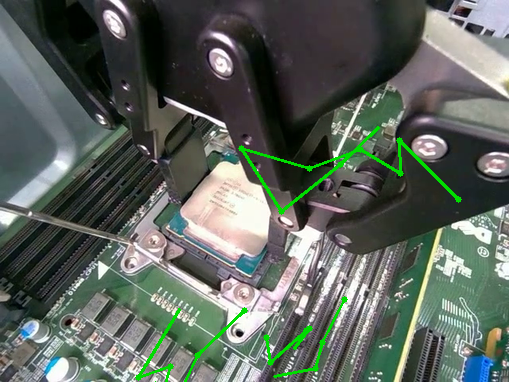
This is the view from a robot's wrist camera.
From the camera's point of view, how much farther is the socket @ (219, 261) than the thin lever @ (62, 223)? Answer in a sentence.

Compared with the thin lever @ (62, 223), the socket @ (219, 261) is farther from the lens by 1.4 inches.

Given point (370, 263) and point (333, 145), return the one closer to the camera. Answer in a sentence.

In the comparison between point (370, 263) and point (333, 145), the closer to the camera is point (370, 263).

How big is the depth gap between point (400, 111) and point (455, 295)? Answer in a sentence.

Relative to the camera, point (400, 111) is deeper than point (455, 295) by 2.4 inches.

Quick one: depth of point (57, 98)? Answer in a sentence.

Relative to the camera, point (57, 98) sits at a depth of 5.7 inches.

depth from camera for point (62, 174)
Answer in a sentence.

Relative to the camera, point (62, 174) sits at a depth of 6.5 inches.

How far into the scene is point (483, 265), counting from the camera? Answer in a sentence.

By my estimate, point (483, 265) is 5.7 inches from the camera.

